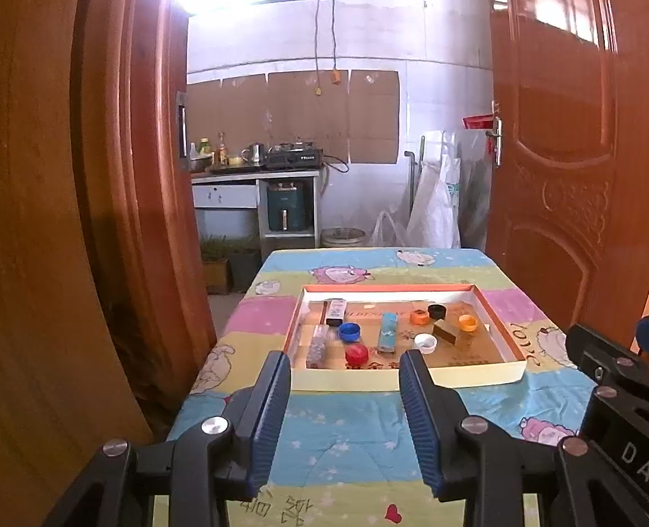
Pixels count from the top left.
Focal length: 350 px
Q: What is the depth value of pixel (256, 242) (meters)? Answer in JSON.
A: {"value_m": 2.158}
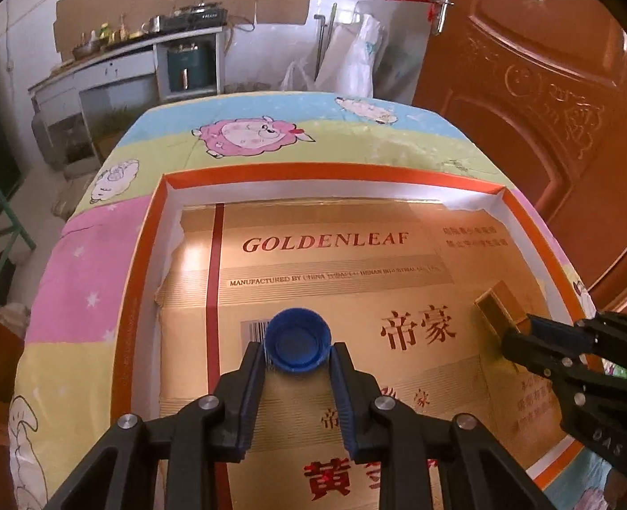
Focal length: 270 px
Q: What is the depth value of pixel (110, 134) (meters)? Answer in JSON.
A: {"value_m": 1.195}
